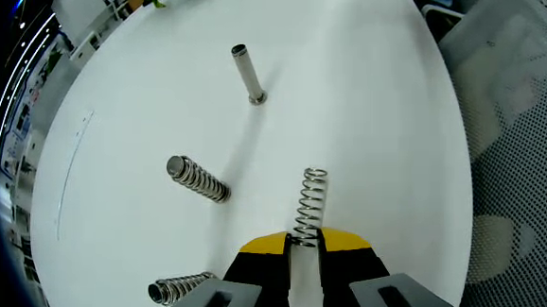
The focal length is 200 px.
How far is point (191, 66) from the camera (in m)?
0.22
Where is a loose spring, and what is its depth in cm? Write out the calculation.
Pixel: (311, 205)
Opposite edges: (299, 204), (324, 210)
Size in the image = √((324 − 299)² + (210 − 204)²) = 26 px
Physical size ≈ 1.8 cm
Depth = focal length × physical size ÷ size in the image = 200 × 1.8 ÷ 26 = 13.8 cm
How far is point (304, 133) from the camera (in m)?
0.16
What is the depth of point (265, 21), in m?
0.26
